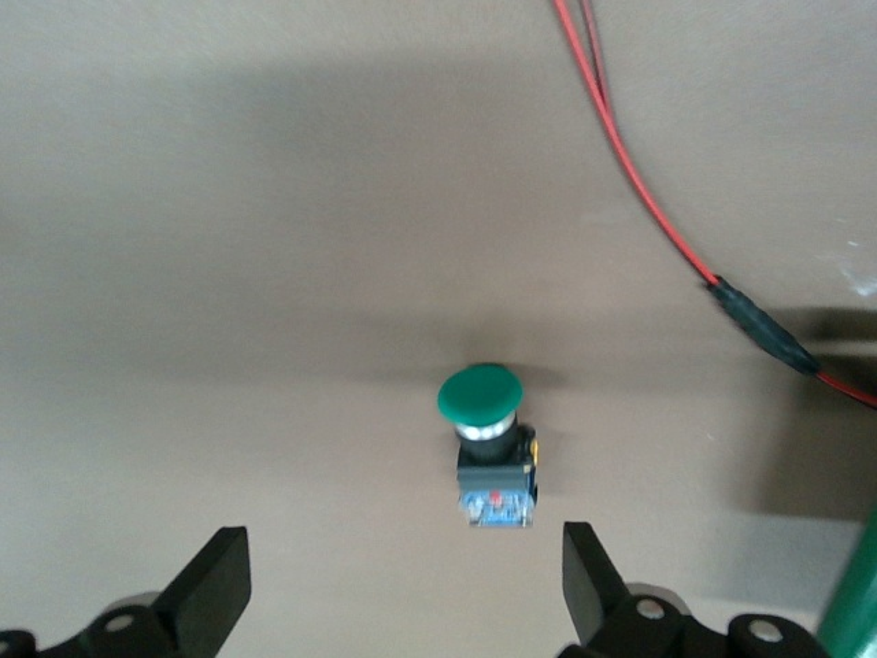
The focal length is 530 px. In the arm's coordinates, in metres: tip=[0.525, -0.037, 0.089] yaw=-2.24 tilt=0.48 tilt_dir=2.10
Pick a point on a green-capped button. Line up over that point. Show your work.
Green-capped button: pixel (483, 394)
Where the gripper would land: (459, 355)
Error right in the image ≈ 0.014 m
Error up in the image ≈ -0.007 m
Image right, in the arm's axes = (cos(yaw), sin(yaw)) = (cos(-2.24), sin(-2.24)) = (-0.620, -0.784)
Image up, in the arm's axes = (-sin(yaw), cos(yaw)) = (0.784, -0.620)
Move = error right × image right + error up × image up = 0.014 × (-0.620, -0.784) + (-0.007) × (0.784, -0.620) = (-0.014, -0.007) m
New position = tip + move = (0.525, -0.037) + (-0.014, -0.007) = (0.511, -0.044) m
Length of the move = √((-0.014)² + (-0.007)²) = 0.016 m
Lined up to begin with (within 0.02 m)? 0.016 < 0.02, so yes
